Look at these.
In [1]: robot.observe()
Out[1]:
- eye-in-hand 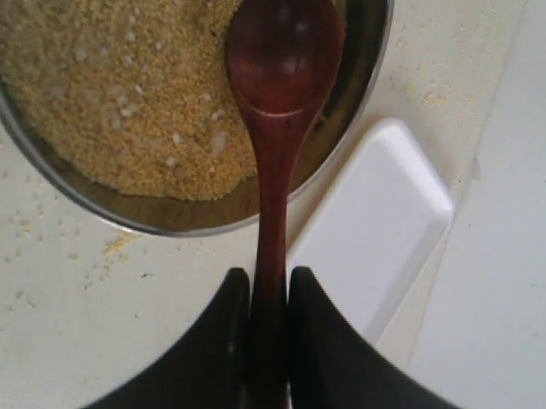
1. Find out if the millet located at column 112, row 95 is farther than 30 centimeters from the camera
No
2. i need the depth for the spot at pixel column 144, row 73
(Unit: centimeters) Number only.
13.8
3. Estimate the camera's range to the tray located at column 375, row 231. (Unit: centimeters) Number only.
34.9
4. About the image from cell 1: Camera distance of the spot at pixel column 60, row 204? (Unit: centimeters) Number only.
17.5
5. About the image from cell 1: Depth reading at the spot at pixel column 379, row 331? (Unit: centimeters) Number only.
41.2
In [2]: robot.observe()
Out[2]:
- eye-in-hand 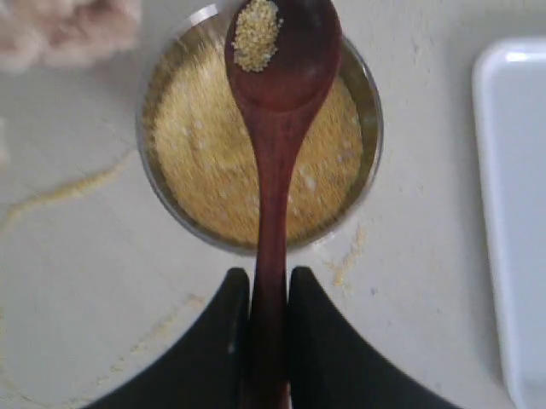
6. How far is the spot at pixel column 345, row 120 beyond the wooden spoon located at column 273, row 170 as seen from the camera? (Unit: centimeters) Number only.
15.0
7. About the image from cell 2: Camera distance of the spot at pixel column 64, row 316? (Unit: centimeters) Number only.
28.7
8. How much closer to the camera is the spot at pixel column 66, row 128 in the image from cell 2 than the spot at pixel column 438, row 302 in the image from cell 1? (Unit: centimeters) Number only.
19.1
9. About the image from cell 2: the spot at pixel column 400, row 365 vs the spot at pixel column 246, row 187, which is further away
spot at pixel column 400, row 365
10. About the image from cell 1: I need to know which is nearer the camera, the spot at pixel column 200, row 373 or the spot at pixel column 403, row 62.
spot at pixel column 200, row 373
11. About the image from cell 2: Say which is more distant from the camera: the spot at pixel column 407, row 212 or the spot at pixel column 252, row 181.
spot at pixel column 407, row 212
